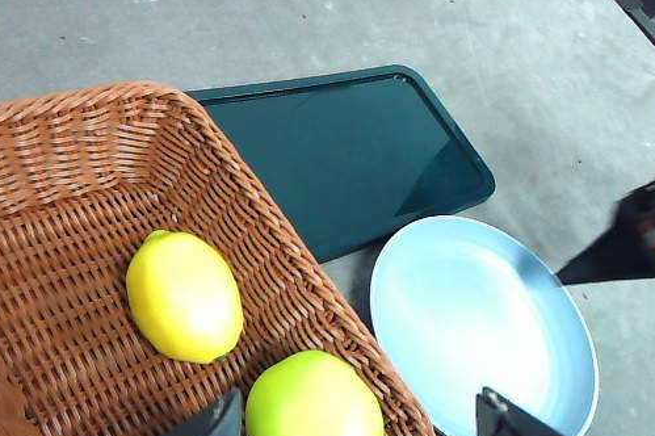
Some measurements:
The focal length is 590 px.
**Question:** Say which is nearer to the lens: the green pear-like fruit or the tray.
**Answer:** The green pear-like fruit

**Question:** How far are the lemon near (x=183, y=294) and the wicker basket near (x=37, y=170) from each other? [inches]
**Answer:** 4.9 inches

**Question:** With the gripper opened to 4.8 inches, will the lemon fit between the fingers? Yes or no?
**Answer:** Yes

